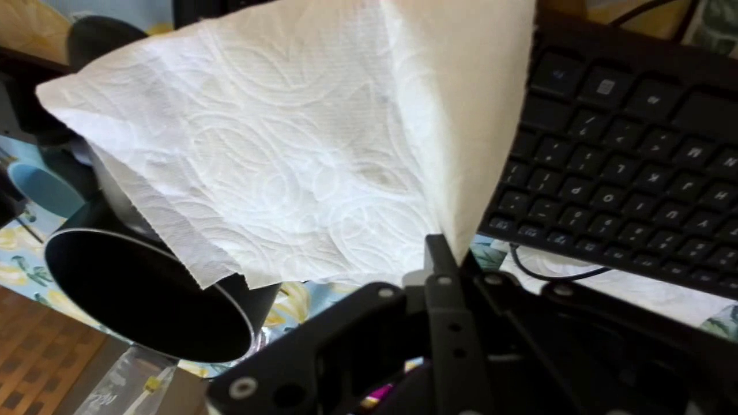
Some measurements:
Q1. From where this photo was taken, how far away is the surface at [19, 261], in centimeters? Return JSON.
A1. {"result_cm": 57.7}

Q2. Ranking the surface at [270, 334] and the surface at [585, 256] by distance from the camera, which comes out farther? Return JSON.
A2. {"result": "surface at [270, 334]"}

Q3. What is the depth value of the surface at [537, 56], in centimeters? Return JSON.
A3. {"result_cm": 20.8}

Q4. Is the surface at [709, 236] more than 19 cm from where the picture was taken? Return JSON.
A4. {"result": true}

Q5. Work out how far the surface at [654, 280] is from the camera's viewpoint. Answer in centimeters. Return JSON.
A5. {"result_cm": 31.1}

